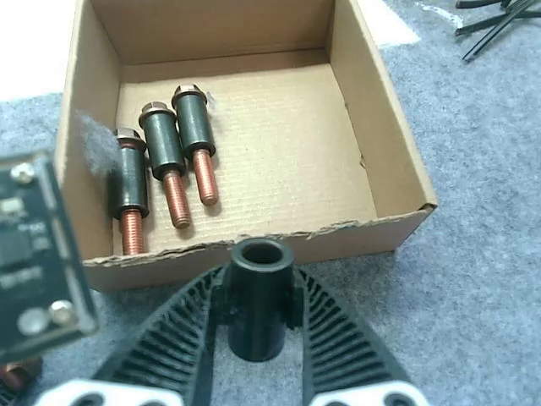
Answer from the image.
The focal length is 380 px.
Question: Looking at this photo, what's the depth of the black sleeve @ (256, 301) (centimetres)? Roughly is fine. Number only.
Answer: 11

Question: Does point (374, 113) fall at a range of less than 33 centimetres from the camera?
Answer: Yes

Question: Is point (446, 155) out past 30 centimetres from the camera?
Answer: No

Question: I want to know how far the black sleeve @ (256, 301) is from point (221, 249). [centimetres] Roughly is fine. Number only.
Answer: 4

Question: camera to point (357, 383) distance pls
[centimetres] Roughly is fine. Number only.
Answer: 8

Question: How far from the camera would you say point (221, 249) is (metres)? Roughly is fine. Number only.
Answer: 0.15

